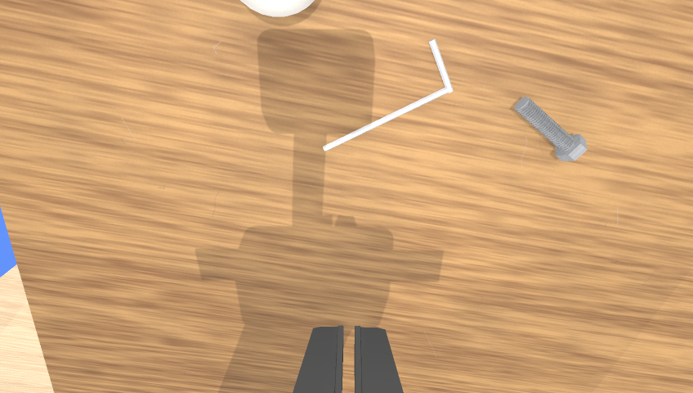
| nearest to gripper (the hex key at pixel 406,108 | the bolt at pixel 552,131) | the hex key |
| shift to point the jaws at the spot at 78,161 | 6 inches to the left, 0 inches up |
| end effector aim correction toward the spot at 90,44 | 5 inches to the left, 3 inches up |
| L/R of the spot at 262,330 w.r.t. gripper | left |
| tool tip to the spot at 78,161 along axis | 4 inches |
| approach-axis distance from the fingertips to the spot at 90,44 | 4 inches |
